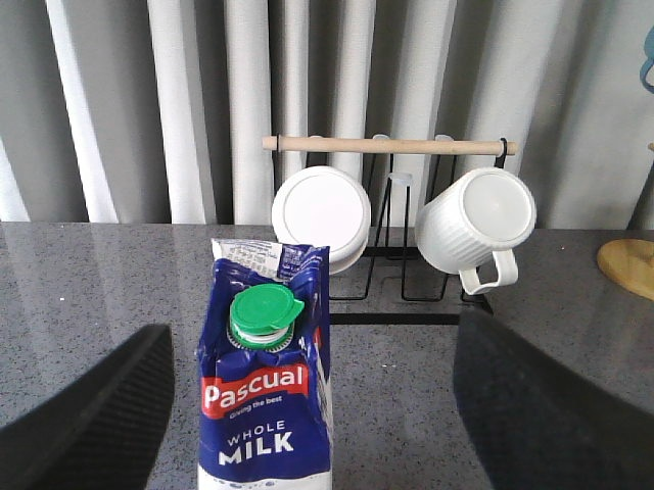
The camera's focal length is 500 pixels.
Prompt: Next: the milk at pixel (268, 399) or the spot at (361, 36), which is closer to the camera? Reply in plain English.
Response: Between the milk at pixel (268, 399) and the spot at (361, 36), the one closer to the camera is the milk at pixel (268, 399).

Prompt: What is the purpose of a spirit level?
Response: A spirit level is used to check whether a surface is horizontal or vertical.

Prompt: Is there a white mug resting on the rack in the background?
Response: Yes, a white mug is resting on the rack.

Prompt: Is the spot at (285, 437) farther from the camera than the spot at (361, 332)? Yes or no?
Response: no

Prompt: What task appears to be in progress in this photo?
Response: Reaching for a carton.

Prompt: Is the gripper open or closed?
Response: The gripper is open.

